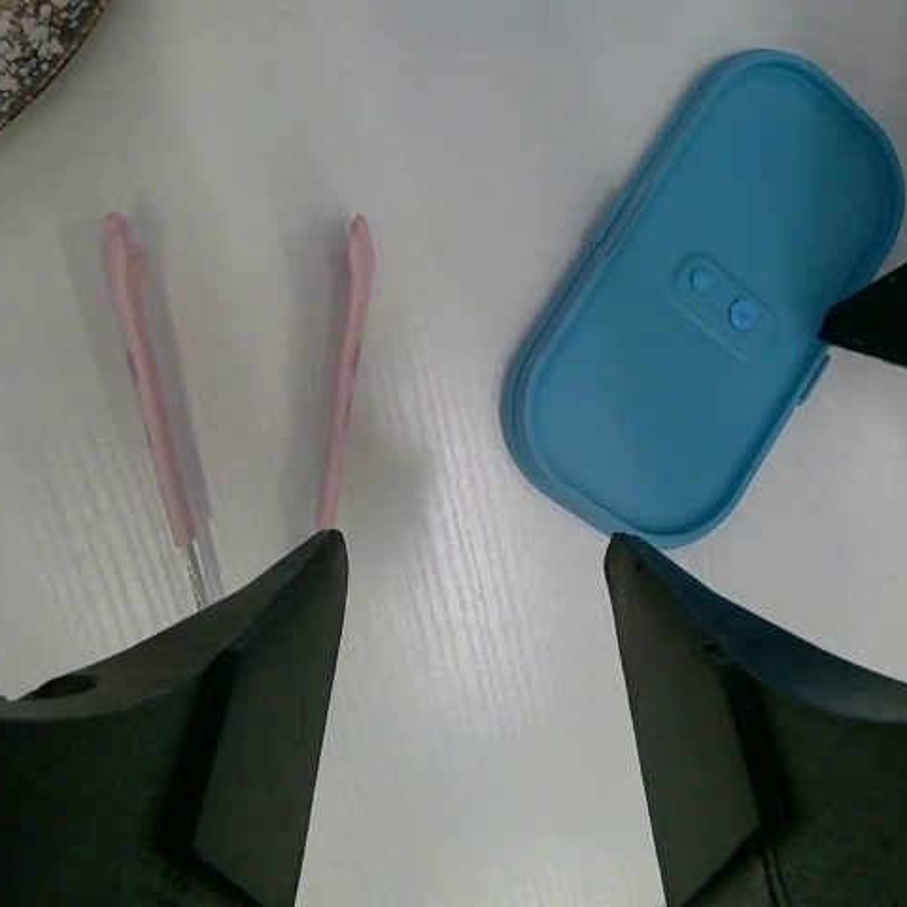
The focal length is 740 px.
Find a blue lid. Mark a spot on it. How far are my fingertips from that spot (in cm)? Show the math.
Where the fingertips would meet: pixel (482, 556), depth: about 14.9 cm
Blue lid: pixel (671, 358), depth: about 26.6 cm
Forward = object depth - fingertip depth = 26.6 - 14.9 = 11.7 cm
Right of the fingertips: about 6.7 cm
Down from the fingertips: about -5.6 cm
Total distance = sqrt(forward^2 + right^2 + down^2) = sqrt(11.7^2 + 6.7^2 + (-5.6)^2) = 14.6 cm
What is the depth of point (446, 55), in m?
0.244
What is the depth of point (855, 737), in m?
0.053
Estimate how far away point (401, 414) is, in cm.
25.1
